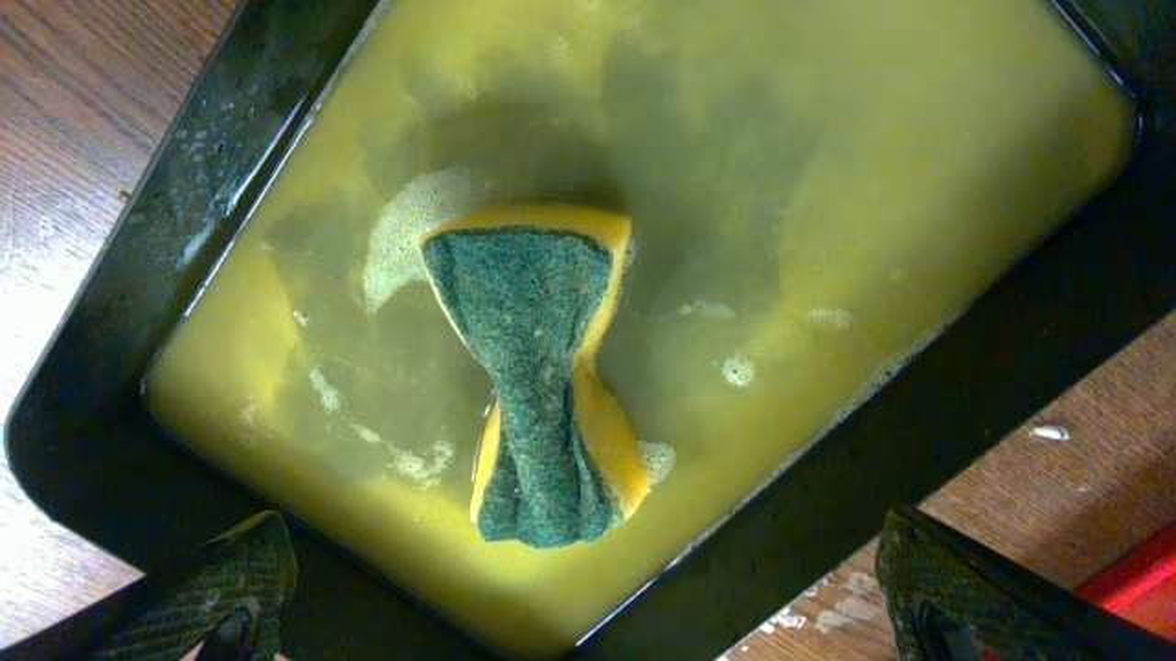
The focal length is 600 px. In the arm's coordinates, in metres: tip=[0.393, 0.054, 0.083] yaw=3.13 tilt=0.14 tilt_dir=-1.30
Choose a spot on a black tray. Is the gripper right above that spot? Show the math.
Black tray: pixel (116, 483)
Where the gripper would land: (598, 352)
Gap right in the image ~ -0.139 m
Gap up in the image ~ -0.036 m
Image right, in the arm's axes = (cos(yaw), sin(yaw)) = (cos(3.13), sin(3.13)) = (-1.000, 0.012)
Image up, in the arm's axes = (-sin(yaw), cos(yaw)) = (-0.012, -1.000)
Move = gap right * image right + gap up * image up = -0.139 * (-1.000, 0.012) + (-0.036) * (-0.012, -1.000) = (0.139, 0.034) m
Goal = tip + move = (0.393, 0.054) + (0.139, 0.034) = (0.532, 0.088) m
Distance to move = sqrt(0.139**2 + 0.034**2) = 0.143 m
Lined up (within 0.02 m)? 0.143 >= 0.02, so no
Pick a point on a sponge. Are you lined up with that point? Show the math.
Sponge: pixel (524, 263)
Where the gripper would land: (598, 352)
Gap right in the image ~ -0.012 m
Gap up in the image ~ 0.038 m
Image right, in the arm's axes = (cos(yaw), sin(yaw)) = (cos(3.13), sin(3.13)) = (-1.000, 0.012)
Image up, in the arm's axes = (-sin(yaw), cos(yaw)) = (-0.012, -1.000)
Move = gap right * image right + gap up * image up = -0.012 * (-1.000, 0.012) + 0.038 * (-0.012, -1.000) = (0.012, -0.038) m
Goal = tip + move = (0.393, 0.054) + (0.012, -0.038) = (0.405, 0.016) m
Distance to move = sqrt(0.012**2 + (-0.038)**2) = 0.040 m
Lined up (within 0.02 m)? 0.040 >= 0.02, so no
